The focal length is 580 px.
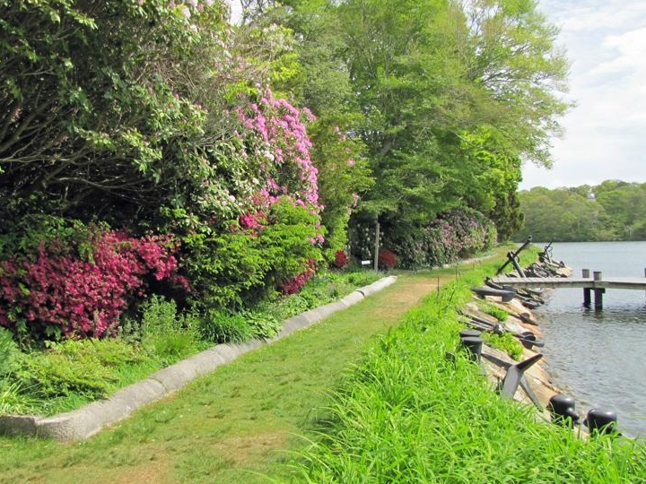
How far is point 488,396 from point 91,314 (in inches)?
182

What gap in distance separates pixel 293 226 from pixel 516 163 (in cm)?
2560

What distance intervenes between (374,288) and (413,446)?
12431mm

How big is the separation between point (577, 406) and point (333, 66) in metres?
14.8

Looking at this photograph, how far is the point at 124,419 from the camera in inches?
207

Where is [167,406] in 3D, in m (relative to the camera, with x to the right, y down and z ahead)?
(-1.52, 1.61, 5.61)

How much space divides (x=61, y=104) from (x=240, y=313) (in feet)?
13.1

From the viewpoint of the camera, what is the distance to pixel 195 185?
27.3 feet

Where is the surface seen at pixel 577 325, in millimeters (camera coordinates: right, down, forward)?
(8020, 2648, 18122)

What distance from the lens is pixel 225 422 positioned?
5.15m

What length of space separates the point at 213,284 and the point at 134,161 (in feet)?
7.44

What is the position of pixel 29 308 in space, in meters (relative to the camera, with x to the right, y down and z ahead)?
(-3.17, 0.72, 6.24)

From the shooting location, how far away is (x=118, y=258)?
7146 mm

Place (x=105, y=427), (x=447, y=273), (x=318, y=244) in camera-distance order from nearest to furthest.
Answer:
(x=105, y=427), (x=318, y=244), (x=447, y=273)

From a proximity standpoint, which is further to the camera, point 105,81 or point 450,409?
point 105,81

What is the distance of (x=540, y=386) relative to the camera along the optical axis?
8.71 metres

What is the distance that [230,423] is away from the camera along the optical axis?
5129 millimetres

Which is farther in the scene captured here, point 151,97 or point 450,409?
point 151,97

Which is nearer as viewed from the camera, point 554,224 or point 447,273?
point 447,273

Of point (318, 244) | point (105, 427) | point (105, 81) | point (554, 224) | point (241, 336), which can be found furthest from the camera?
point (554, 224)

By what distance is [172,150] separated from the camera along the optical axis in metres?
7.84

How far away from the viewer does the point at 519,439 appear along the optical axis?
3.76 m

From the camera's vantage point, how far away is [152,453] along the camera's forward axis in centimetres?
442
